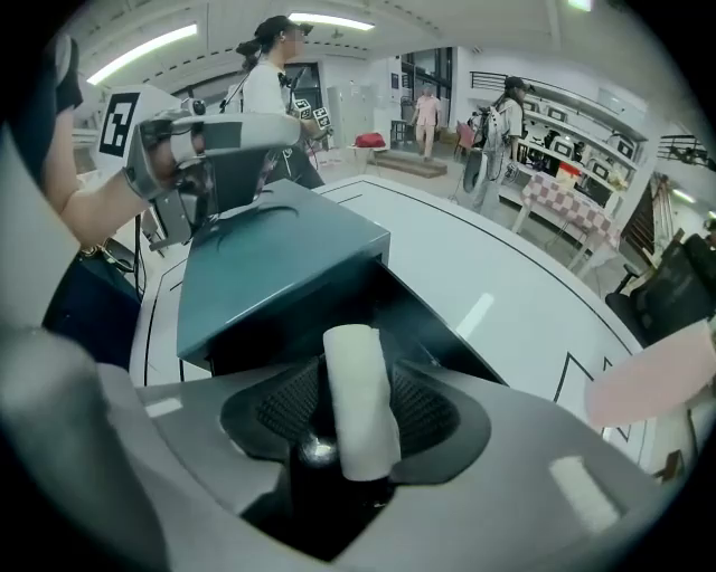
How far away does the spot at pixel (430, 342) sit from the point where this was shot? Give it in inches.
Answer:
About 4.3 in from the camera.
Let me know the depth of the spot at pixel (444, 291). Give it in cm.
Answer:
16.7 cm.
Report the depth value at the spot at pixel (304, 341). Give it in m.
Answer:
Depth: 0.121 m.
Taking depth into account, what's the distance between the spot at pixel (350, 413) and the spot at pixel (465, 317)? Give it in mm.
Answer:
I'd say 134 mm.
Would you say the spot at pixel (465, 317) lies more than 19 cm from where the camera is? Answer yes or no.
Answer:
No
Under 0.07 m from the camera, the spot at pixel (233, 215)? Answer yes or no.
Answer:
No
